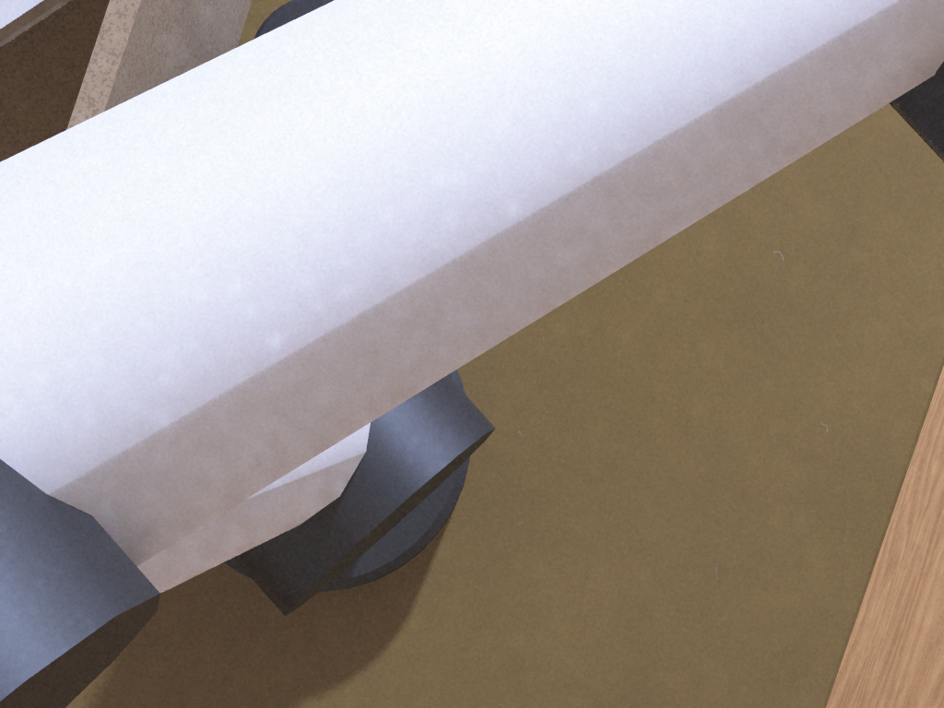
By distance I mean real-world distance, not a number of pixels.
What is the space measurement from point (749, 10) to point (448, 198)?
0.09m

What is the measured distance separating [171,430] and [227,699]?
0.60 metres

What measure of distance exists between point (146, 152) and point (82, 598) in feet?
0.30

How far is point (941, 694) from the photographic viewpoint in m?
1.61

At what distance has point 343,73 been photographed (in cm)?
41.8

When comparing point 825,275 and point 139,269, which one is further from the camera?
point 825,275

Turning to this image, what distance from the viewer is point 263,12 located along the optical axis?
1.00m

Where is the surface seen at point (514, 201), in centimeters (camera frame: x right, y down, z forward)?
(0.9, -3.1, 42.4)

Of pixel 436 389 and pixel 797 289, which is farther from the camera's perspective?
pixel 797 289

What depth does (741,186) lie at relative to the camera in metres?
0.48

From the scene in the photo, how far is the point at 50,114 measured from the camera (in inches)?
39.07

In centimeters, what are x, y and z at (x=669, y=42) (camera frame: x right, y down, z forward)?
(4.3, -6.7, 44.5)

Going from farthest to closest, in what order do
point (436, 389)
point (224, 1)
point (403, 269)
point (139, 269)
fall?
point (224, 1) > point (436, 389) > point (403, 269) > point (139, 269)

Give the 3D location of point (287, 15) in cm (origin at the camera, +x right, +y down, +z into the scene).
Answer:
(-7.8, -14.2, 86.7)

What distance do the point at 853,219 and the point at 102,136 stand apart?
0.64 meters

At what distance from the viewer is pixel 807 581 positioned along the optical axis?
0.97m

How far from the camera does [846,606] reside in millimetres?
972

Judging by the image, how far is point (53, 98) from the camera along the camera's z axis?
99.3 centimetres

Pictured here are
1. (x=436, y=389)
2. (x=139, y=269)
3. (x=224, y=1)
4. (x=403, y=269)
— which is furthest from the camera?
(x=224, y=1)

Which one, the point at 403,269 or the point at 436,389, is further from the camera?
the point at 436,389

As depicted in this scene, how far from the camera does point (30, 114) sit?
39.06 inches

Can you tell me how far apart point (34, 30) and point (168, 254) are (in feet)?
2.12

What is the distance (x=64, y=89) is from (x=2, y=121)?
0.03 m
